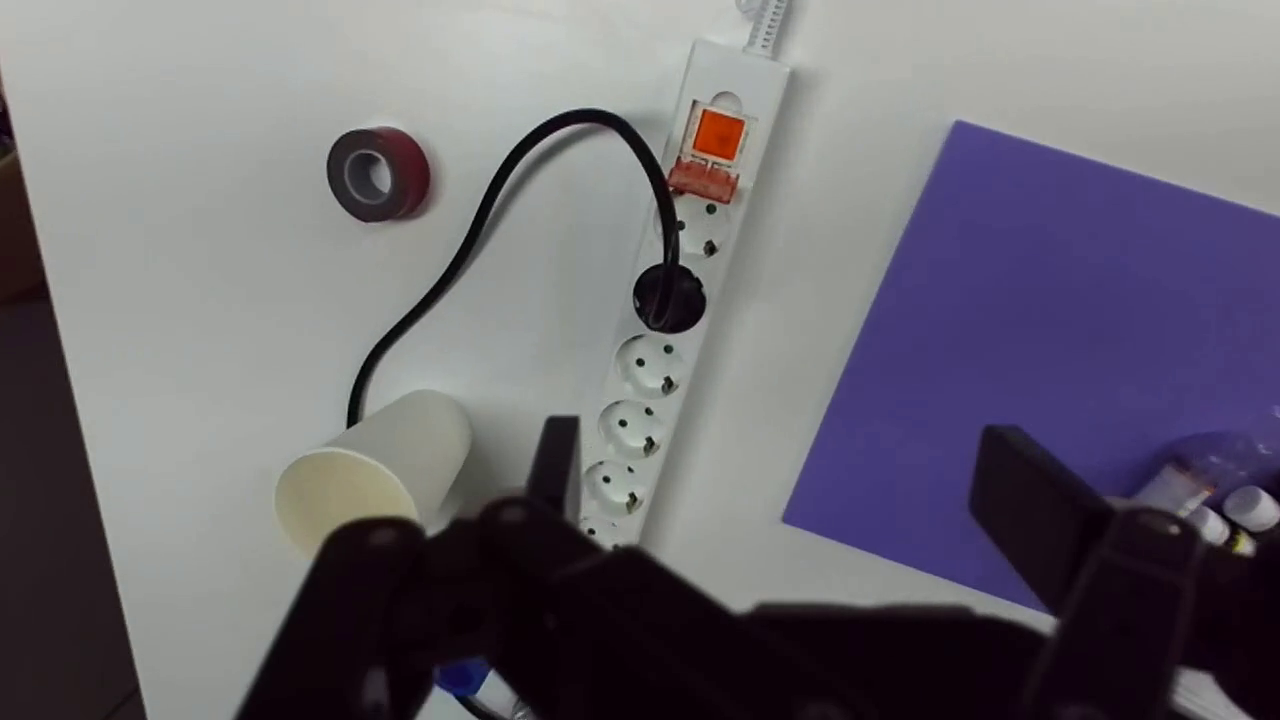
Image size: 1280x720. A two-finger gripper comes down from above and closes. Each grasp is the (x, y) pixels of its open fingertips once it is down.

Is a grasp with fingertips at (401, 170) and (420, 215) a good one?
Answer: No

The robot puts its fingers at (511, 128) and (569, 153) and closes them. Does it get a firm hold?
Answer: Yes

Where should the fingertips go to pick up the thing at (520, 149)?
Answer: [[544, 97], [559, 165]]

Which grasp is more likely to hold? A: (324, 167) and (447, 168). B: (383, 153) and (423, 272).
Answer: A

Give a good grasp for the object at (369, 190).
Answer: [[364, 109], [406, 232]]

